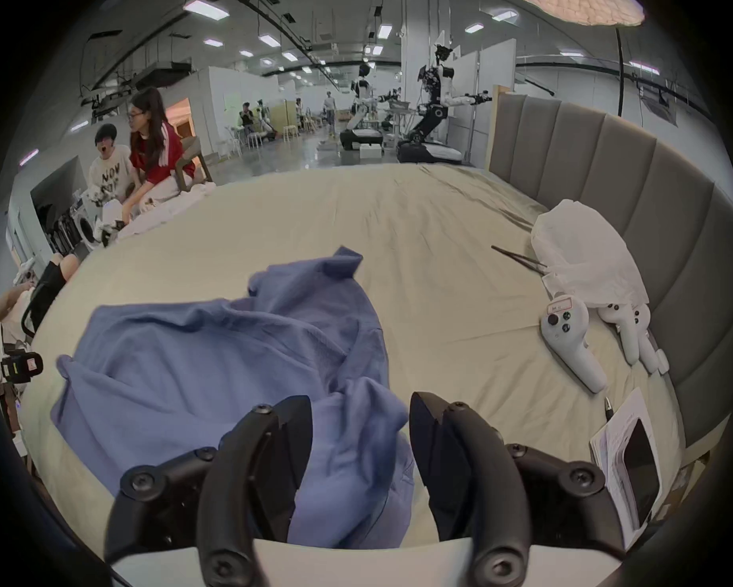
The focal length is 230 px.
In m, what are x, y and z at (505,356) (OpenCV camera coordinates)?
(0.156, 0.069, 0.216)

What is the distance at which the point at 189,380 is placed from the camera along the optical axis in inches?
7.38

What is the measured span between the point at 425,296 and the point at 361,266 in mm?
101

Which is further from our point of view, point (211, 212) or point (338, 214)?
point (211, 212)

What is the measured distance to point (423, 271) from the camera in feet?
1.03

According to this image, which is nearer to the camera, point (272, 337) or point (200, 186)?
point (272, 337)

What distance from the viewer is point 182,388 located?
0.18m

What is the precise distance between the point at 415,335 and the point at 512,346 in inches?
4.68

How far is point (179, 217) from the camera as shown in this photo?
544mm

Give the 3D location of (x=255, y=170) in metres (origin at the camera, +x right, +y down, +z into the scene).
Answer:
(-1.843, -2.072, 3.136)

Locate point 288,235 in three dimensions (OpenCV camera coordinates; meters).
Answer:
(-0.143, -0.106, 0.392)

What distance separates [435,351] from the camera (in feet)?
0.74

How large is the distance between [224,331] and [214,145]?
7219mm

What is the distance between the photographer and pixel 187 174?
3.176ft

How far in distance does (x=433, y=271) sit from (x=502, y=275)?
116 mm

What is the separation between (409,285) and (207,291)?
0.30 m

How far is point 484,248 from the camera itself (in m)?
0.36

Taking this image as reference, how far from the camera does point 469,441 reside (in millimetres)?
62

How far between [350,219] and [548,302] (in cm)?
37.8

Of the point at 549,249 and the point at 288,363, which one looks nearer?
the point at 288,363

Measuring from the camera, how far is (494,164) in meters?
0.71

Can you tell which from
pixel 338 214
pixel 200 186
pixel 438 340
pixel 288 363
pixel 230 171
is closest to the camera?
pixel 288 363

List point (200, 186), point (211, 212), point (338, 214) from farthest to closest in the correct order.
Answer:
point (200, 186)
point (211, 212)
point (338, 214)
